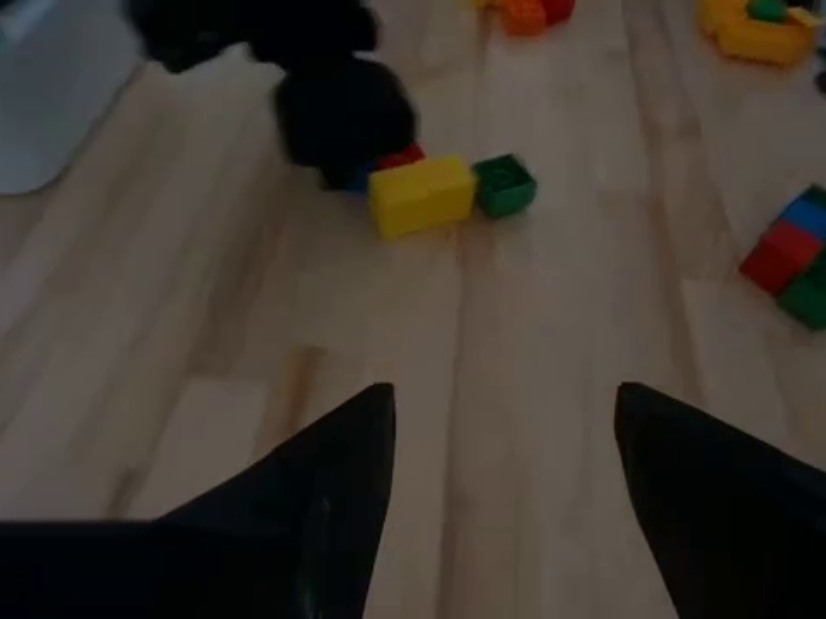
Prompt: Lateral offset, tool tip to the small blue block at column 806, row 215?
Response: Right by 21.2 cm

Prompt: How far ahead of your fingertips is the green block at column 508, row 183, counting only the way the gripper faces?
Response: 27.0 cm

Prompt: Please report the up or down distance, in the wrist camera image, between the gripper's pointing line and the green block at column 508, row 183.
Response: Up by 1.2 cm

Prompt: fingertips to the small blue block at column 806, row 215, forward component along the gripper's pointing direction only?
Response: 26.1 cm

